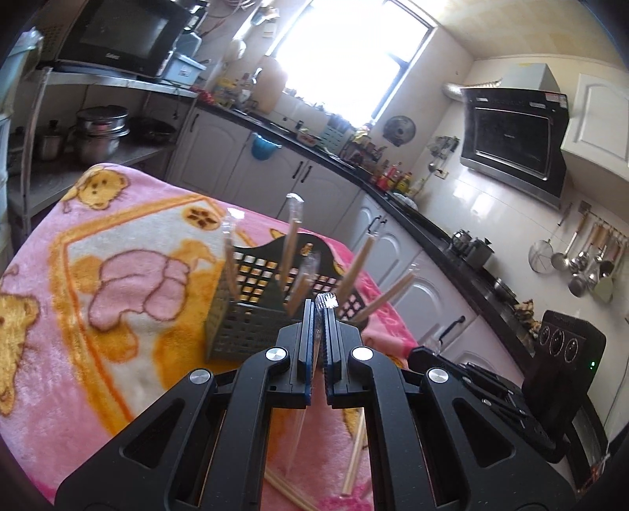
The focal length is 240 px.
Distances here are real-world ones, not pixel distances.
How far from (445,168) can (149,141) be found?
82.08 inches

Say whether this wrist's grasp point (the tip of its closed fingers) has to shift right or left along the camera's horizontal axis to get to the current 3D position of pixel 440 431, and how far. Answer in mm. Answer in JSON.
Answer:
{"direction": "right", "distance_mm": 36}

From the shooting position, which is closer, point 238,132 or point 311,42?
point 238,132

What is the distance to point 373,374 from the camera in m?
0.069

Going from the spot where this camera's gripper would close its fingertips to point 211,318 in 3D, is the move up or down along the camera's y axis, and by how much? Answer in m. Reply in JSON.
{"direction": "down", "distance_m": 0.044}

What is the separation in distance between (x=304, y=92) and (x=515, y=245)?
193.9 cm

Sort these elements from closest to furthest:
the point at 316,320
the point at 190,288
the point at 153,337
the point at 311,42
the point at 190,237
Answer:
the point at 316,320 < the point at 153,337 < the point at 190,288 < the point at 190,237 < the point at 311,42

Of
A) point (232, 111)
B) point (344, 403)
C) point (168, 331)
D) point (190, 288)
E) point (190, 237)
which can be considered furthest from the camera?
point (232, 111)

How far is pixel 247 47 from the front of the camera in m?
1.402

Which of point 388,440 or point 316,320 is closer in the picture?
point 388,440

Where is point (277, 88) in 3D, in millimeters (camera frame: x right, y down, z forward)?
(-294, -1328, 1647)

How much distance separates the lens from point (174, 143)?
123.6 cm

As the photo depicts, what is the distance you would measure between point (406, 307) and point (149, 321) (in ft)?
2.800

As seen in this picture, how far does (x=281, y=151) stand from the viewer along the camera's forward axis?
141.6cm

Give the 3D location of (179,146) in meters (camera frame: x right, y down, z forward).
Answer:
(-0.866, -0.672, 1.283)

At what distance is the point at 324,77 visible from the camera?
1.729 metres

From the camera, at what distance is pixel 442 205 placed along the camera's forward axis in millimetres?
1606

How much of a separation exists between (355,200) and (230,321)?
151.0 centimetres

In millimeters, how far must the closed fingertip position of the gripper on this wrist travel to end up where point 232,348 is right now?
165

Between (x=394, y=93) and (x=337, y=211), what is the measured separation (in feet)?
4.203

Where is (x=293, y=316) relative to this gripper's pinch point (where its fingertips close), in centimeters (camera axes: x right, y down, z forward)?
(-2.0, 3.1, 10.5)

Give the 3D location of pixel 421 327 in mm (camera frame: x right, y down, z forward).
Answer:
(377, 269, 762)

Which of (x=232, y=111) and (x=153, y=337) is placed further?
(x=232, y=111)

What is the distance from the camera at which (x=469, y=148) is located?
4.401 feet

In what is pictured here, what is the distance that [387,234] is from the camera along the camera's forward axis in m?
1.180

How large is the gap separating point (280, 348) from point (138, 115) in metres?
1.737

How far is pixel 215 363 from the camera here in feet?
0.812
